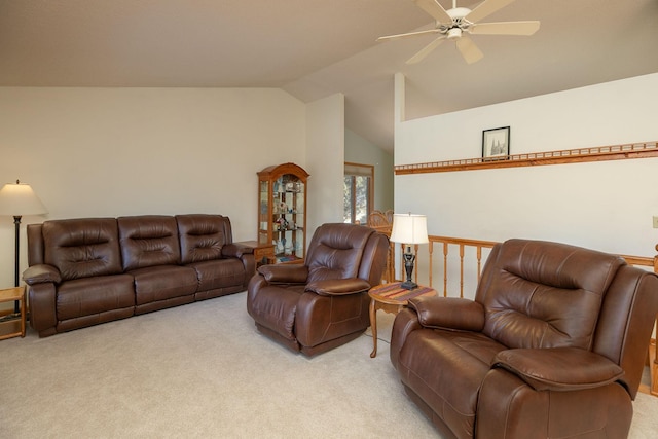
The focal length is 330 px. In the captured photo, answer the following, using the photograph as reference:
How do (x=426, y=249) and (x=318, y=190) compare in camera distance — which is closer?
(x=426, y=249)

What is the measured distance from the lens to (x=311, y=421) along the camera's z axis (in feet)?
6.07

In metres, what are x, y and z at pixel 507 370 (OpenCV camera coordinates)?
(0.76, 0.65, 1.40)

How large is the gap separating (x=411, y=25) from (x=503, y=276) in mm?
2801

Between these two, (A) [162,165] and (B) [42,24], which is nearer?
(B) [42,24]

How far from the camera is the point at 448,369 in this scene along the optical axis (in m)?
1.59

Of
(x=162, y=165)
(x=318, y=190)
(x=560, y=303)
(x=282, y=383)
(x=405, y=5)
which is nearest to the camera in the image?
(x=560, y=303)

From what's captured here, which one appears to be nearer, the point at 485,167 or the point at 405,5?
the point at 405,5

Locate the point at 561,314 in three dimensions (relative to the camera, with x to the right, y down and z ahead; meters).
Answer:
(1.24, 0.50, 1.73)

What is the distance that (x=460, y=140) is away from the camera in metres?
3.99

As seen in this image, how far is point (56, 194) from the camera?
3756 millimetres

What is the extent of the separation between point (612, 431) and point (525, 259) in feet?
2.99

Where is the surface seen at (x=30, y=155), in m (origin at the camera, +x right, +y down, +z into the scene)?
(-3.30, -0.70, 3.60)

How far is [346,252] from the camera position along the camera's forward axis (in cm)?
303

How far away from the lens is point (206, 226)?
441 cm

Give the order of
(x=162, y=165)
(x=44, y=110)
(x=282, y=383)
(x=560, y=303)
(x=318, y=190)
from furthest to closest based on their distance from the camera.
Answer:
(x=318, y=190) → (x=162, y=165) → (x=44, y=110) → (x=282, y=383) → (x=560, y=303)

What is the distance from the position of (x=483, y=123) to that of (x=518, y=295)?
2456 millimetres

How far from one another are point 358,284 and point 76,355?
2323 millimetres

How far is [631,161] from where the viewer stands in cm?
285

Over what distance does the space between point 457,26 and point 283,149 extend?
4.01m

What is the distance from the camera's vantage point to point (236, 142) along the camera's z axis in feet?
17.2

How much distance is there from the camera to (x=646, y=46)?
11.2ft

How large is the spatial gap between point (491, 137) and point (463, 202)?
2.63 ft
